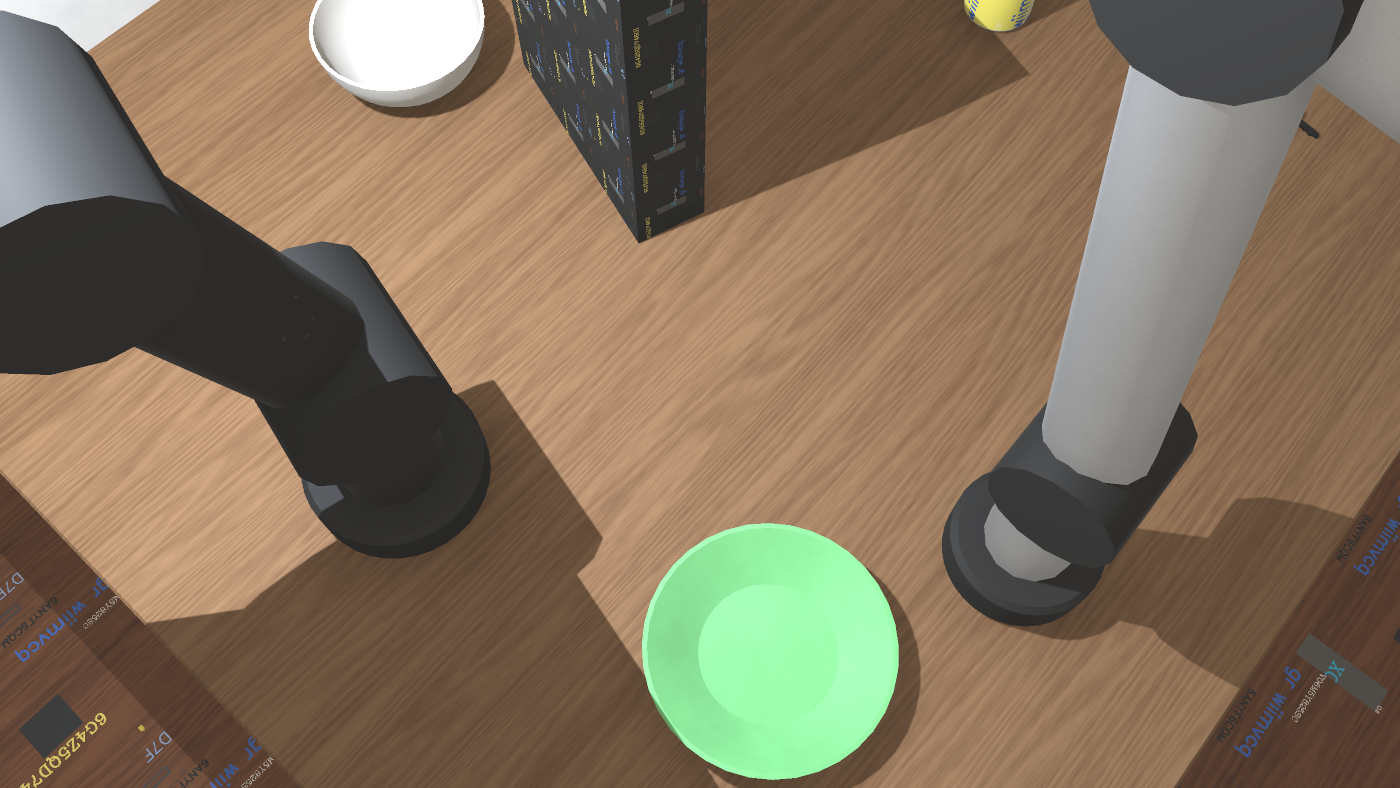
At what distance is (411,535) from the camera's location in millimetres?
723

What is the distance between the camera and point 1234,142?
371 millimetres

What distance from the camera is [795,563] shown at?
73.9 centimetres

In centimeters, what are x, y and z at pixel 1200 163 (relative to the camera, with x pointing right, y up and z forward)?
(16.3, 7.5, 38.1)

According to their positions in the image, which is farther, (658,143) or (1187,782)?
(1187,782)

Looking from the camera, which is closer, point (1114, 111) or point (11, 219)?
point (11, 219)

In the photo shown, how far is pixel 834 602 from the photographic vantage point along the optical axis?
2.401 ft

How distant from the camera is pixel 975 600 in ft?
2.379

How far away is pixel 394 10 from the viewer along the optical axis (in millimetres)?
923

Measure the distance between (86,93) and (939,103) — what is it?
648 millimetres

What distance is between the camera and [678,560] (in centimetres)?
72.7

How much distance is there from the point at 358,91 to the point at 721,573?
17.30 inches

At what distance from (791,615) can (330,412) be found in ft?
1.036

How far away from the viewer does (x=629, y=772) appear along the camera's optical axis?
0.696 m

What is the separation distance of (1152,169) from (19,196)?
1.214ft

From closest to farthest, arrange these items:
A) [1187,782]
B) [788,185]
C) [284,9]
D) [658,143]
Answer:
[658,143]
[788,185]
[284,9]
[1187,782]

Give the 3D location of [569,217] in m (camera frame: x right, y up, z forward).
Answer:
(-0.096, 0.130, 0.862)
